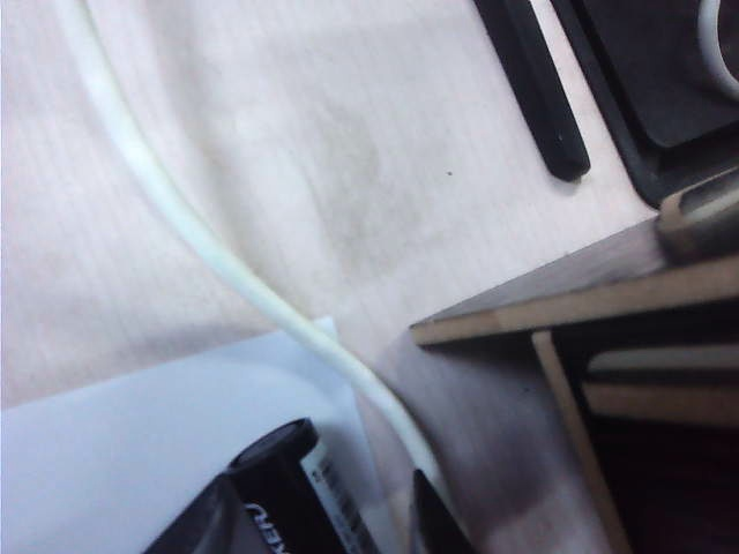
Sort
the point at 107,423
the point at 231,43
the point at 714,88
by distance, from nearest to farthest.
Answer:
the point at 107,423 < the point at 231,43 < the point at 714,88

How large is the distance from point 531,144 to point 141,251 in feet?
0.347

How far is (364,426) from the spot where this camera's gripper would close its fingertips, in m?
0.020

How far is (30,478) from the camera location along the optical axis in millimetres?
88

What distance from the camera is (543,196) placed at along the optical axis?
14.7cm

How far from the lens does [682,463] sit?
6.4 centimetres

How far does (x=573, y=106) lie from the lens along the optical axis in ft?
0.510

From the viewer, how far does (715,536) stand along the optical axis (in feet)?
0.206

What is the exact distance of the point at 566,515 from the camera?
131 millimetres

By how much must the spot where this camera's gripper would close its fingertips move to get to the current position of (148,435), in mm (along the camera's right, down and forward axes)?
(-33, -8, 1)

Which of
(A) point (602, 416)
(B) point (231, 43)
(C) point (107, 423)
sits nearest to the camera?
(A) point (602, 416)

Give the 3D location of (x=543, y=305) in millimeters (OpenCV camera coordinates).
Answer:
(24, 4, 75)

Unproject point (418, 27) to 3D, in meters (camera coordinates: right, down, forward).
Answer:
(0.011, -0.066, 0.139)

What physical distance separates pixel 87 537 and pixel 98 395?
0.078ft

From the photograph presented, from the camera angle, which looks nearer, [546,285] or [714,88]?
[546,285]

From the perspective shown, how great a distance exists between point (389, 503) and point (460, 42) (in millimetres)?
119

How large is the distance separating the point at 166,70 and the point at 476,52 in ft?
0.270

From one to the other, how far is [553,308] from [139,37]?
98mm

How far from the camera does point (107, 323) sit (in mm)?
97

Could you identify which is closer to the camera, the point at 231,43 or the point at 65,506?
the point at 65,506

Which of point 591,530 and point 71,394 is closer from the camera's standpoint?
point 71,394

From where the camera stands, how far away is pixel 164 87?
109mm

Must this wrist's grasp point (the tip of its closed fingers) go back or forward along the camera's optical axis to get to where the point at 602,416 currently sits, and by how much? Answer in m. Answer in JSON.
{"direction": "back", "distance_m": 0.022}

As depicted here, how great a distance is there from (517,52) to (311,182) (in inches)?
2.88

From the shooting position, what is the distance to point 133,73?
0.107 metres

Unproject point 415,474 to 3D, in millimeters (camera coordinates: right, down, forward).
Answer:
(7, 34, 90)

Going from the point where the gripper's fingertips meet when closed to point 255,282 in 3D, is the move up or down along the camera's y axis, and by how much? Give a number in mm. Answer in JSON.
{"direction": "up", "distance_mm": 36}
